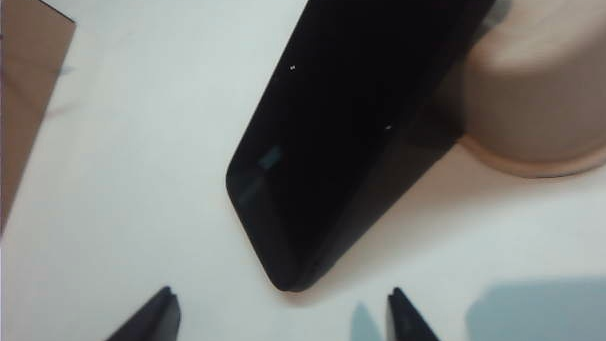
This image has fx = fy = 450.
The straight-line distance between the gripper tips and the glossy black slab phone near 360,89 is 0.102 m.
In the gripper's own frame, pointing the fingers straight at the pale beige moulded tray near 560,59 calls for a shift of 0.082 m to the right and 0.024 m up.
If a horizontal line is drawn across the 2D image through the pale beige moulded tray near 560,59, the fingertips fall below it.
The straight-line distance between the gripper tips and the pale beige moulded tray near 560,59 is 0.114 m.
